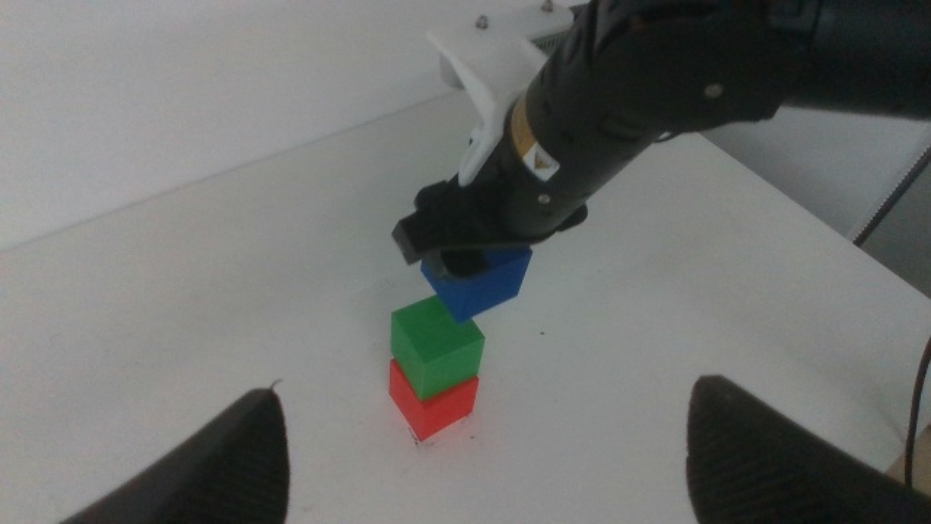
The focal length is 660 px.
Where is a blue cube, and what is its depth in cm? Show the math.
Location: (470, 296)
Edge pixels: (436, 294), (524, 276)
Span in the image = sqrt((524 - 436)^2 + (294 - 276)^2) = 90 px
True span ≈ 5.8 cm
Distance = focal length * true span / span in the image = 660 * 5.8 / 90 = 42.5 cm
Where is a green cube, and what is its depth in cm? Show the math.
Location: (438, 344)
Edge pixels: (418, 303), (457, 383)
Span in the image = sqrt((457 - 418)^2 + (383 - 303)^2) = 89 px
True span ≈ 6.5 cm
Distance = focal length * true span / span in the image = 660 * 6.5 / 89 = 48.2 cm
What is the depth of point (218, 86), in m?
0.63
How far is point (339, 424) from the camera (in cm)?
51.9
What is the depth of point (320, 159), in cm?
71.4
